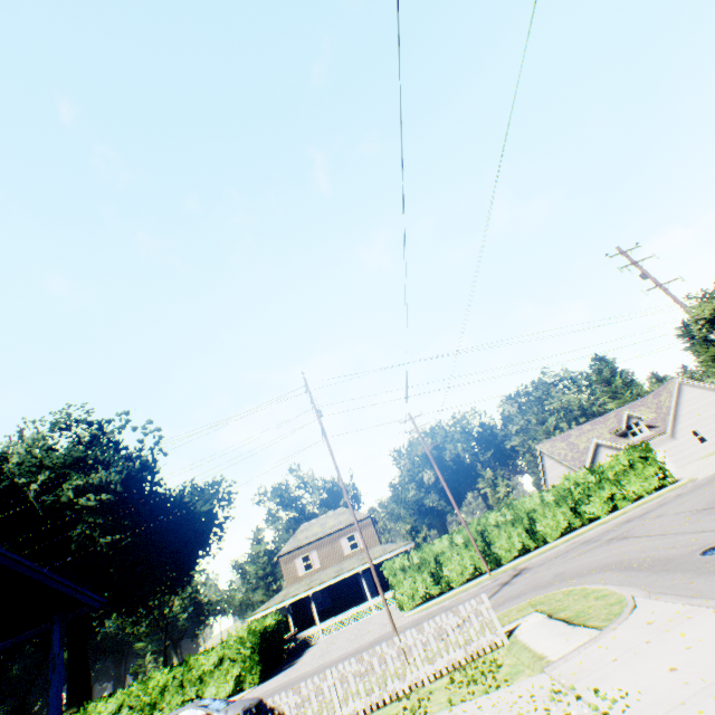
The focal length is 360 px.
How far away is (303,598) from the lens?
3519 cm

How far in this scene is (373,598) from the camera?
3278cm

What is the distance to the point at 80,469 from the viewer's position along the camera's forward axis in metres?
45.8

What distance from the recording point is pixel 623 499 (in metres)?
26.0

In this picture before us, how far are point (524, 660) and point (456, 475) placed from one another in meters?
75.8

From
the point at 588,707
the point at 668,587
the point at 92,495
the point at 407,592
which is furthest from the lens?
the point at 92,495

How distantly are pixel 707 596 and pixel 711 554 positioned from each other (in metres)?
3.16

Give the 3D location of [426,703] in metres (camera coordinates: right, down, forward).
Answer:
(1.66, 8.36, 8.65)

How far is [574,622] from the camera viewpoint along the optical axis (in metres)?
9.19

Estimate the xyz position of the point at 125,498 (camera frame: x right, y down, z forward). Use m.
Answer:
(-29.06, 17.71, 44.81)

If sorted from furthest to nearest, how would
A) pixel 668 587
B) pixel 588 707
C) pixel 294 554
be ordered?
1. pixel 294 554
2. pixel 668 587
3. pixel 588 707

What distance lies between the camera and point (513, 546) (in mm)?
24828

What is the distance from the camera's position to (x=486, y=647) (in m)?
10.2

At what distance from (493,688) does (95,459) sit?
2131 inches

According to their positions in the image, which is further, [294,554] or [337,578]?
[294,554]

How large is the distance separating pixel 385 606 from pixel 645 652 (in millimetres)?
8548

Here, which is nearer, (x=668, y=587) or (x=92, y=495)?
(x=668, y=587)

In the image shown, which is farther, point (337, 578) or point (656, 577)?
point (337, 578)

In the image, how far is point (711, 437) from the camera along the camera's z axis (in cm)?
3672

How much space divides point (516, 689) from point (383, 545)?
3131cm

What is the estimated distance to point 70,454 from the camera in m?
44.9

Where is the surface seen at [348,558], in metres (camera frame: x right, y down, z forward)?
(-0.97, 20.51, 36.56)

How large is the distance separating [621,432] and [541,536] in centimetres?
2098
